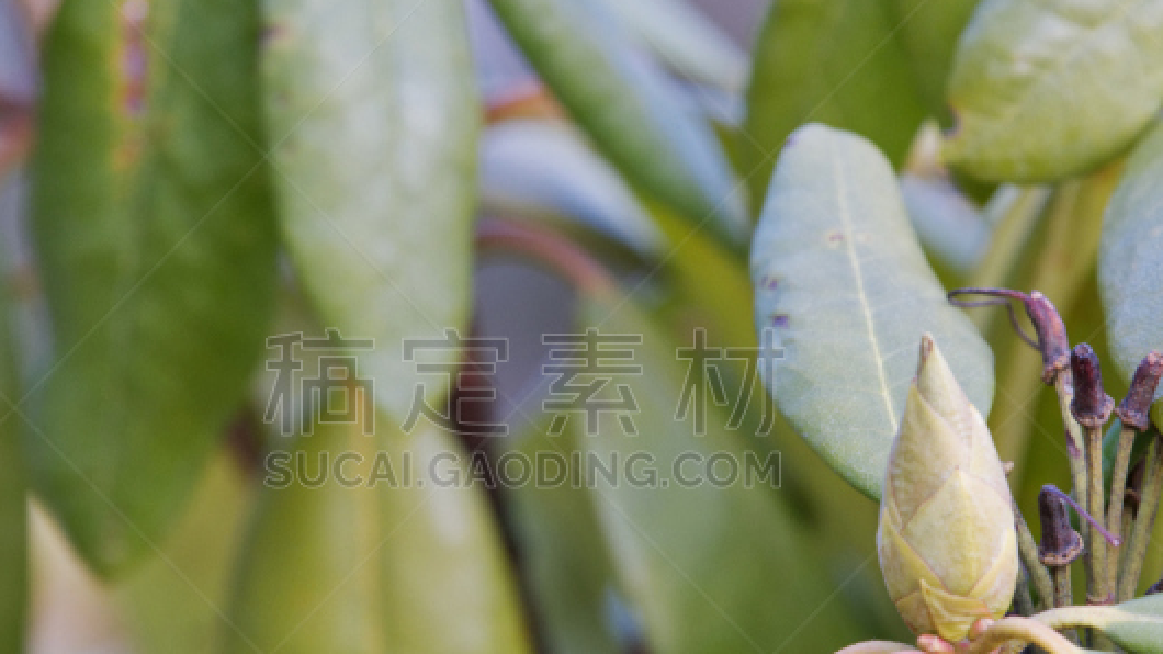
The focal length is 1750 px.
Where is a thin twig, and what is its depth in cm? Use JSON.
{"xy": [1144, 514], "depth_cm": 19.5}
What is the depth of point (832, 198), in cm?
21.3
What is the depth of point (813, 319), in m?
0.201
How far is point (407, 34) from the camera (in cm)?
27.9
